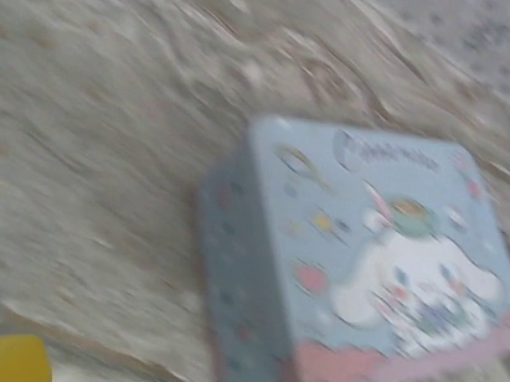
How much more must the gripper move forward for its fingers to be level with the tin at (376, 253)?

~12.8 centimetres

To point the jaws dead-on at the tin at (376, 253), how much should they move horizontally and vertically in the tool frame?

4.2 centimetres right, then 6.2 centimetres down

